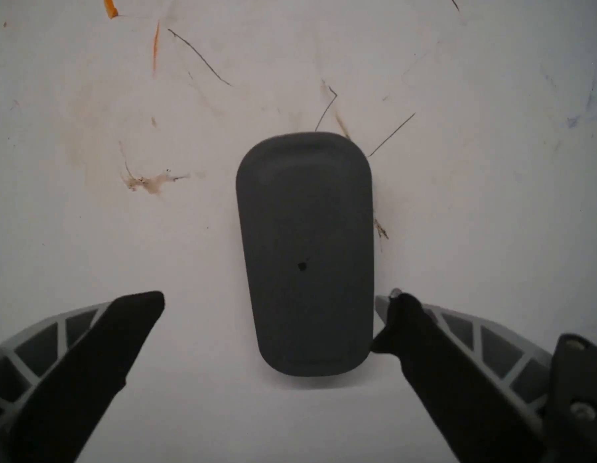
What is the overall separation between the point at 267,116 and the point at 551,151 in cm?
14.5

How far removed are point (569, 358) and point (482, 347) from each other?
0.068ft

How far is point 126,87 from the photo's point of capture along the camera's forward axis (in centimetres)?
14.1

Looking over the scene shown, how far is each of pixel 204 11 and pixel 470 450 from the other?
0.180 meters

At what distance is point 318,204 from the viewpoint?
5.46 inches

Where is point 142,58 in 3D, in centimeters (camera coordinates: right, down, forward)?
(-7.3, -8.1, 13.7)

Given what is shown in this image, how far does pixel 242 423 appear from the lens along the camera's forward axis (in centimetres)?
21.8

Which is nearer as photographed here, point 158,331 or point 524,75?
point 524,75

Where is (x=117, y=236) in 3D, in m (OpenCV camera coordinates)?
(-0.100, 0.004, 0.168)

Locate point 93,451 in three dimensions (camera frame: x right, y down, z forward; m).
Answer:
(-0.173, 0.192, 0.238)

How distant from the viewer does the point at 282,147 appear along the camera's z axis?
0.436ft

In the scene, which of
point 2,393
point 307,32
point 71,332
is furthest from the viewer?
point 307,32

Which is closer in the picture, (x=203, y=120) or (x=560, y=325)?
(x=203, y=120)

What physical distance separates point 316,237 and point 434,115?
79mm

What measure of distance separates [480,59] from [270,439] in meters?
0.264

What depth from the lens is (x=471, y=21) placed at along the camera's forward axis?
0.435 ft

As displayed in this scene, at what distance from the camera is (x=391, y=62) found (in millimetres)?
140

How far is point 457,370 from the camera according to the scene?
0.245 feet

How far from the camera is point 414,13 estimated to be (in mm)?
132

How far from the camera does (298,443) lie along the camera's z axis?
225 mm

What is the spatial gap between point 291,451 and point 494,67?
27.0cm

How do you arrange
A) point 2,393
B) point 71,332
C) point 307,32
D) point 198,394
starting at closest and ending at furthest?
point 2,393
point 71,332
point 307,32
point 198,394
